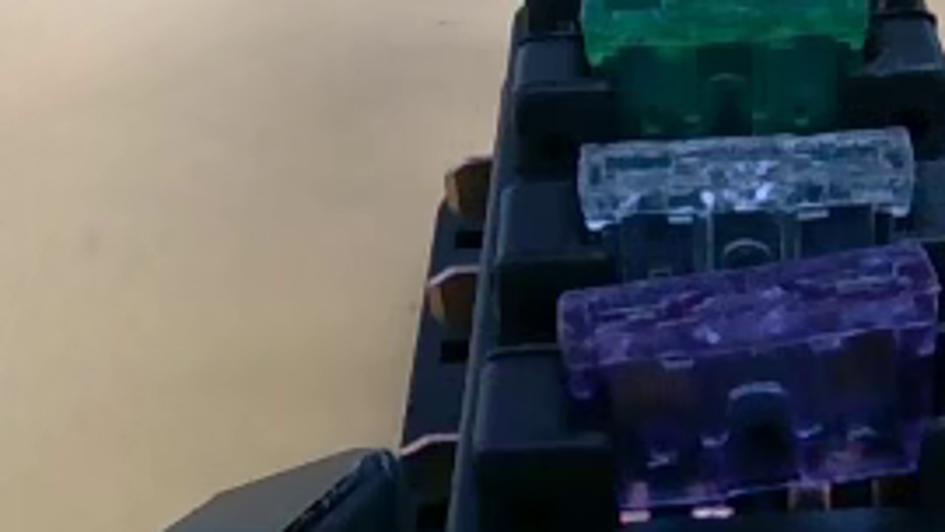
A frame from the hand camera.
Determine the physical width of the pinkish-purple fuse at pixel [740, 383]. Reply in plain English.
Edge to edge, the pinkish-purple fuse at pixel [740, 383] spans 1.4 cm.
Straight-line distance, the pinkish-purple fuse at pixel [740, 383] to the green fuse at pixel [726, 54]? Reply in plain English.
From the pinkish-purple fuse at pixel [740, 383] to the green fuse at pixel [726, 54] it is 3.8 cm.
I need to know which is nearer the camera, the green fuse at pixel [726, 54] or the pinkish-purple fuse at pixel [740, 383]. Reply in plain English.
Of the two, the green fuse at pixel [726, 54] and the pinkish-purple fuse at pixel [740, 383], the one nearest the camera is the pinkish-purple fuse.
Roughly how long would you say the pinkish-purple fuse at pixel [740, 383] is? Reply in plain English.
The longest measurement of the pinkish-purple fuse at pixel [740, 383] is around 2.1 cm.
